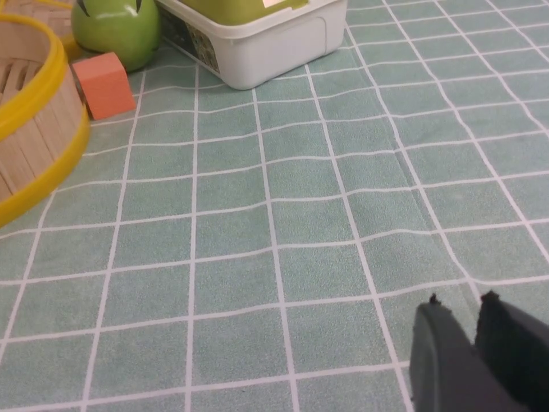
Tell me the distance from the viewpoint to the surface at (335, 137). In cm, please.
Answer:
about 36.9 centimetres
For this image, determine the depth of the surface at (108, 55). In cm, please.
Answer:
about 41.4 centimetres
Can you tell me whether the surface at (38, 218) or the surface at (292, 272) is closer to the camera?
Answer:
the surface at (292, 272)
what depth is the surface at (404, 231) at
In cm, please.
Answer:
about 29.7 centimetres
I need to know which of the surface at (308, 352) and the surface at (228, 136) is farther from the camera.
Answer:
the surface at (228, 136)
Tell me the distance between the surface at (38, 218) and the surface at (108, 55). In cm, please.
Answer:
about 15.5 centimetres
